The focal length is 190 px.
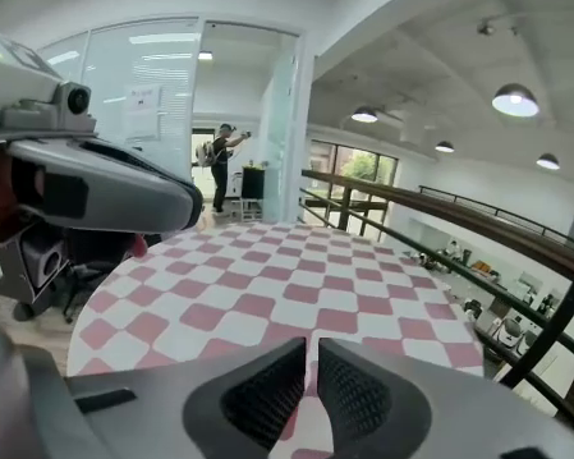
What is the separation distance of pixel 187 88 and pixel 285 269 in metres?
2.124

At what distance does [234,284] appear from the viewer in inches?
17.81

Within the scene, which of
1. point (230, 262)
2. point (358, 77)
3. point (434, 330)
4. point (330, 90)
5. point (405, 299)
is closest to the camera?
point (434, 330)

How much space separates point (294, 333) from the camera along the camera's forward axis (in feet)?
1.059

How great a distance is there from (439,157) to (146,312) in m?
8.373

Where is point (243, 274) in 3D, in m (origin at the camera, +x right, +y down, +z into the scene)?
(-0.115, 0.115, 0.498)

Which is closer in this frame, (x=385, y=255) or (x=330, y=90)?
(x=385, y=255)

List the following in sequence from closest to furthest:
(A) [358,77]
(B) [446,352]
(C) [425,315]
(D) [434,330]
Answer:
(B) [446,352], (D) [434,330], (C) [425,315], (A) [358,77]

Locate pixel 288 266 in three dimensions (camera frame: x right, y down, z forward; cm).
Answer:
(0.2, 10.5, 54.4)

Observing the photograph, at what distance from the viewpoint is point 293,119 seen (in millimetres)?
1970

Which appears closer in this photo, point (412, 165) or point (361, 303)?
point (361, 303)

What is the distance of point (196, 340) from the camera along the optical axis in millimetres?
291

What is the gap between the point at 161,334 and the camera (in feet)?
0.963

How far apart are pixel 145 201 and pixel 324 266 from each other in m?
0.514

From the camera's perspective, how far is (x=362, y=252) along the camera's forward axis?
654 mm

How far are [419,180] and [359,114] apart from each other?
14.947ft

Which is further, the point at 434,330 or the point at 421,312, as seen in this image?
the point at 421,312

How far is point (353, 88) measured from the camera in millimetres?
4300

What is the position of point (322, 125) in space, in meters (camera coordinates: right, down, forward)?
(0.896, -2.779, 4.845)

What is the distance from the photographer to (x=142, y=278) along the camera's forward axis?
0.443 metres

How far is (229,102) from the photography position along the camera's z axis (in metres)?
3.910

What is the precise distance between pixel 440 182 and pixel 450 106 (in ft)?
9.715

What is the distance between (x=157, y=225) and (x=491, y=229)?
843 mm
